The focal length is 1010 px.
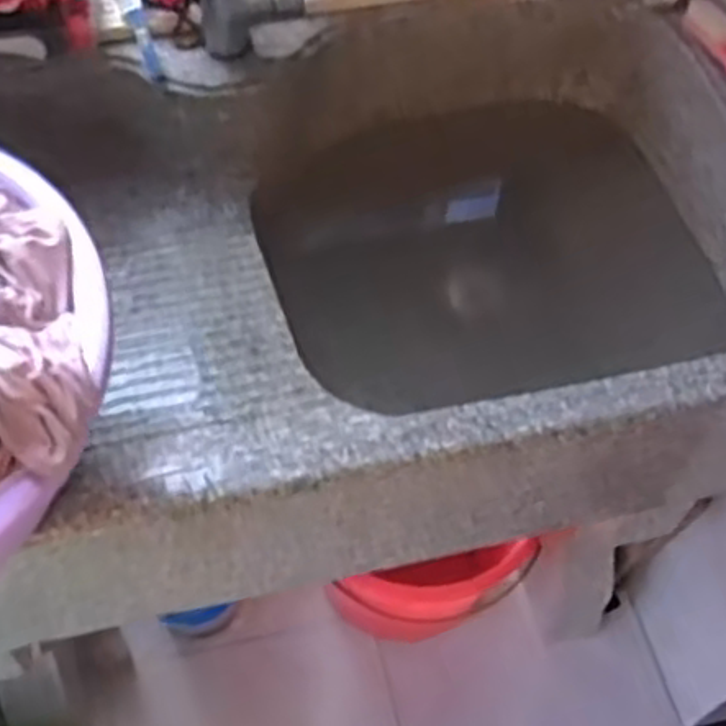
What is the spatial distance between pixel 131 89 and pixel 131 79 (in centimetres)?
1.1

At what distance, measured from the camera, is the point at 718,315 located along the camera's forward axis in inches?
42.53

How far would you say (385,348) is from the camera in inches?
41.90

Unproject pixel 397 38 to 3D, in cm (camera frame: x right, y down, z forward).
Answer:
(3.7, -35.5, 111.4)

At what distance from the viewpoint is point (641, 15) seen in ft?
3.640

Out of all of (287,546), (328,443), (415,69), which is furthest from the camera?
(415,69)

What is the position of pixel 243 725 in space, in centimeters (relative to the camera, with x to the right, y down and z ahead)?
(-16.9, 51.0, 141.5)

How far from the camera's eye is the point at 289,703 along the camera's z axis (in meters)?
1.433

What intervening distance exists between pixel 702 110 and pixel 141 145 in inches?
23.46

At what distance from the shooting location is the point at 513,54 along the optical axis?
1.203 meters

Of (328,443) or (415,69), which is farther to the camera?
(415,69)

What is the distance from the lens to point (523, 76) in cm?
122.3

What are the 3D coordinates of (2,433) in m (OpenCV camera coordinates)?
(-0.207, 0.041, 0.576)

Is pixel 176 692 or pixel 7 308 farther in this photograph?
pixel 176 692

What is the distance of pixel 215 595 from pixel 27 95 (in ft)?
1.818

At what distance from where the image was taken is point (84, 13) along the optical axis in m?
0.997

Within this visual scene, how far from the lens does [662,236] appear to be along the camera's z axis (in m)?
1.160

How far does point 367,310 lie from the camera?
3.523 ft

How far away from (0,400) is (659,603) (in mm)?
1211

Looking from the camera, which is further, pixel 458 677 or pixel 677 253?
pixel 458 677

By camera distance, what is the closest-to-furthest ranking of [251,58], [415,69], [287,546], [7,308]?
[7,308] → [287,546] → [251,58] → [415,69]

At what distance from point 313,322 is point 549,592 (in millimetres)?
724

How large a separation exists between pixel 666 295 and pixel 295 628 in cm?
72.4
